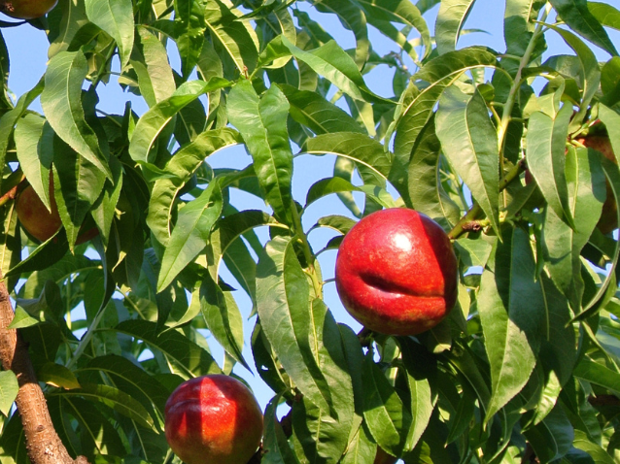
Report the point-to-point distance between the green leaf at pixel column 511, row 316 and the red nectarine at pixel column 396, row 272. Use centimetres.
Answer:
6.6 centimeters
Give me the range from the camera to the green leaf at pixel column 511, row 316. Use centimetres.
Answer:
80.5 centimeters
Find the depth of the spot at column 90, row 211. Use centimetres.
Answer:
95.3 centimeters
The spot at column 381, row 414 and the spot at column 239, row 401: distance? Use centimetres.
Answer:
10.7 centimeters
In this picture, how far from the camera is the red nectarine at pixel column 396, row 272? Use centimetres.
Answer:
83.2 centimeters
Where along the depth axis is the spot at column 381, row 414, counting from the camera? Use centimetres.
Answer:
87.0 centimeters
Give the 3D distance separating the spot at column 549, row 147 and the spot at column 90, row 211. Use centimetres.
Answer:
29.3 centimeters
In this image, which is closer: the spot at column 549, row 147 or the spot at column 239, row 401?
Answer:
the spot at column 549, row 147
